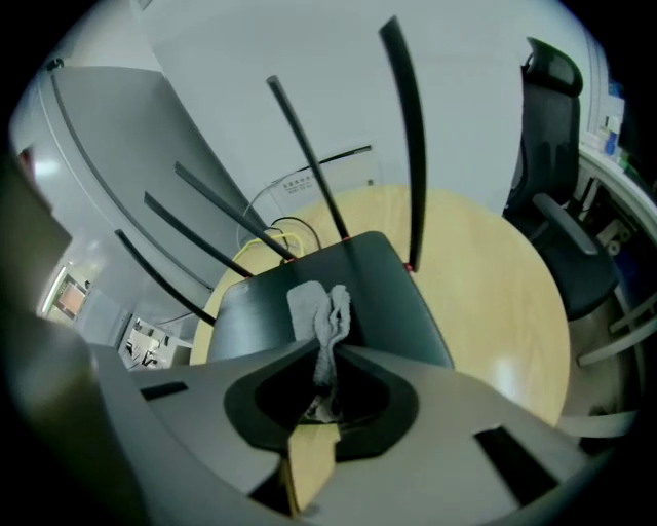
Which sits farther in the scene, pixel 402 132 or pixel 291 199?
pixel 291 199

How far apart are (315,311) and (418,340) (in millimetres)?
83

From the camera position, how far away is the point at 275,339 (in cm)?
14.1

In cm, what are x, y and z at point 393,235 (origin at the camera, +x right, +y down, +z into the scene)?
(10.6, -4.1, 23.3)

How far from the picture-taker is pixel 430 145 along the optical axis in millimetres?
310

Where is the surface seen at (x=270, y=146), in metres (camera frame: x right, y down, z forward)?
(-0.149, -0.307, 0.348)

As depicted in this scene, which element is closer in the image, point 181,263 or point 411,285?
point 411,285

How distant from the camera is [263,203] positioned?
48.3cm

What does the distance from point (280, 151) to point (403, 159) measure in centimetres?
33.2

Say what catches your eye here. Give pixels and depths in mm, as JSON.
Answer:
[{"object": "grey cloth", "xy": [319, 309], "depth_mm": 121}]

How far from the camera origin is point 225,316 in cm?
18.7

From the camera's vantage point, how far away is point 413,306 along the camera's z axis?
115 mm

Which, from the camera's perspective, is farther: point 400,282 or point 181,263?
point 181,263

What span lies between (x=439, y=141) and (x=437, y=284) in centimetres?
41.1

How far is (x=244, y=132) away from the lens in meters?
0.315

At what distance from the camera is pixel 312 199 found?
44.4 centimetres

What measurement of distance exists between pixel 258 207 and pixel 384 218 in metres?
0.423

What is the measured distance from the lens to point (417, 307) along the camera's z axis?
0.369ft
